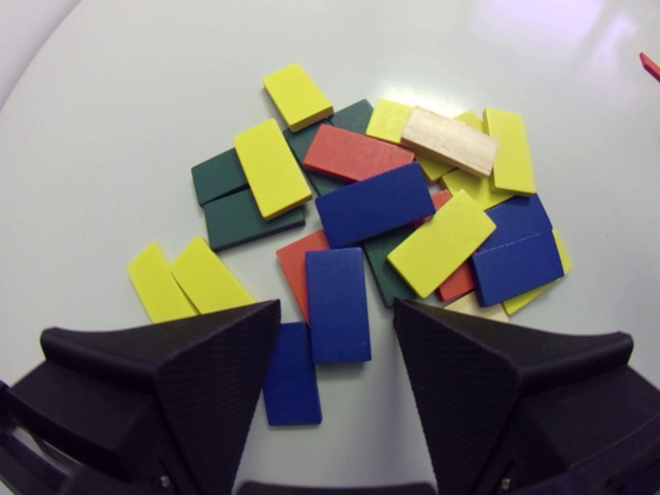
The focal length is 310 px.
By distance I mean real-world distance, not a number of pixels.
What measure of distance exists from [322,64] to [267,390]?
158 millimetres

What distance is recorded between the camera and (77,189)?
0.15m

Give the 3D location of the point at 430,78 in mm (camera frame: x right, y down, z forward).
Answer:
(52, -88, 140)

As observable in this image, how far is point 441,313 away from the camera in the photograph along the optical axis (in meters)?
0.10

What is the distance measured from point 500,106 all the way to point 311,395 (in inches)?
6.44

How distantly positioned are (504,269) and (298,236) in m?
0.08

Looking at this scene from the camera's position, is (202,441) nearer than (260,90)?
Yes

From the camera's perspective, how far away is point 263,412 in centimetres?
11.5

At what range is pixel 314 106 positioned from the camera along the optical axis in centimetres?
12.9

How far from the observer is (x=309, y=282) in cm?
11.4

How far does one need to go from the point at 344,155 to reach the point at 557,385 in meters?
0.11

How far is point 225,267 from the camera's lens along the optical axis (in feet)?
0.40

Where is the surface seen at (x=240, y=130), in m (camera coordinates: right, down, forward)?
(-0.044, -0.057, 0.141)

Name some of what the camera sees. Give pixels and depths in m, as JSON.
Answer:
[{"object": "domino bricks", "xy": [377, 205], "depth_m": 0.115}]

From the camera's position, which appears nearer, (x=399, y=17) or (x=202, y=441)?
(x=202, y=441)

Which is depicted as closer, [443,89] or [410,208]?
[410,208]

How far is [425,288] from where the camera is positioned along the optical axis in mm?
110

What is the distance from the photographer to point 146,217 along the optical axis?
137 millimetres
